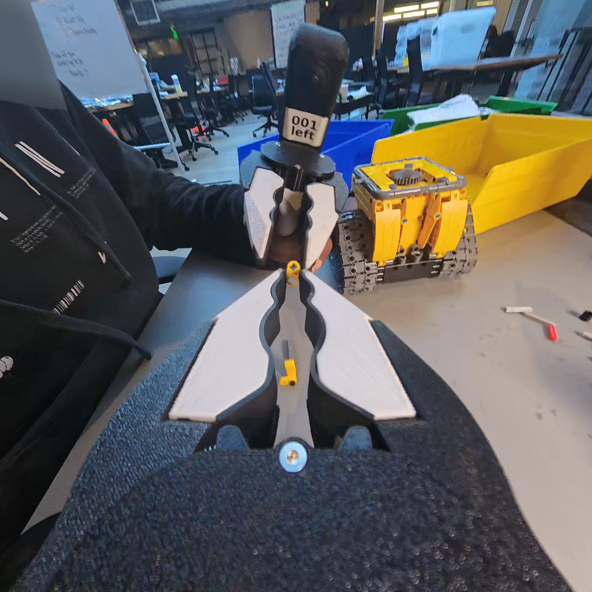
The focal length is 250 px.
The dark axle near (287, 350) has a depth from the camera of 9.8 in.
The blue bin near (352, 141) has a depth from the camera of 17.6 in.
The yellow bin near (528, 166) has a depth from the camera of 12.0 in.
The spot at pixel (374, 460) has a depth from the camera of 2.0 in.
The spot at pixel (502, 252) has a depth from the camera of 12.9 in.
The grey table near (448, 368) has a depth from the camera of 8.5 in.
